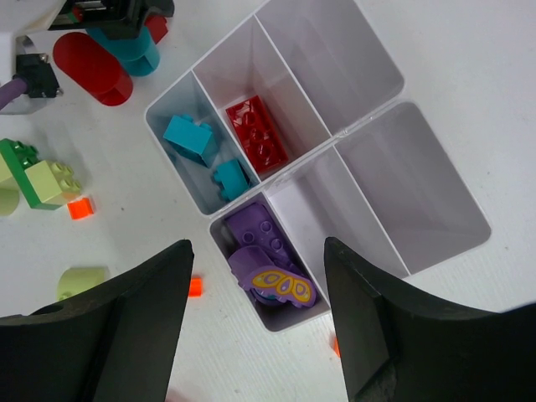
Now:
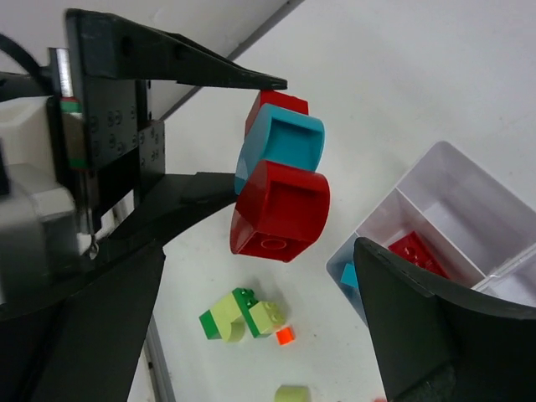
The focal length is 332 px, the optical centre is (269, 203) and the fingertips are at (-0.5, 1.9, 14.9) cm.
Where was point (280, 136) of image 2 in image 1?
out of view
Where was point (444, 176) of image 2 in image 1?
[305, 30]
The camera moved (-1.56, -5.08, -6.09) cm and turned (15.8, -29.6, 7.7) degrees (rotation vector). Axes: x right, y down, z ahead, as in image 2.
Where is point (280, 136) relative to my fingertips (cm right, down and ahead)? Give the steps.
In image 1: out of view, so can't triangulate
Depth ≈ 17.2 cm
Right of the camera = (x - centre x) · depth / focal length = (280 - 269) · 17.2 / 332 = 0.6 cm
Down from the camera = (y - centre y) · depth / focal length = (136 - 203) · 17.2 / 332 = -3.5 cm
From the fingertips = (right, down, depth) - fingertips = (0.6, -3.5, 17.2) - (-0.5, 1.9, 14.9) = (1.1, -5.4, 2.3) cm
Between the fingers? no
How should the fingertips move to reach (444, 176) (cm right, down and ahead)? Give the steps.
In image 1: (305, 30)
Lens distortion: small
With the camera's turn undone = (305, 30) rotated by (-15.8, 29.6, -7.7) degrees = (470, 99)
Disparity in y = 99 - 176 = -77 px
Pixels from centre = 99 - 203 = -104 px
Depth = (focal length · move down - pixels from centre · move ahead) / disparity = (332 · (-5.08) - (-104) · (-6.09)) / (-77) = (-1686.56 - 633.36) / (-77) = -2319.92 / (-77) = 30.1 cm
Right of the camera = (x - centre x) · depth / focal length = (444 - 269) · 30.1 / 332 = 15.9 cm
Down from the camera = (y - centre y) · depth / focal length = (176 - 203) · 30.1 / 332 = -2.4 cm
From the fingertips = (right, down, depth) - fingertips = (15.9, -2.4, 30.1) - (-0.5, 1.9, 14.9) = (16.4, -4.3, 15.2) cm
Between the fingers? no
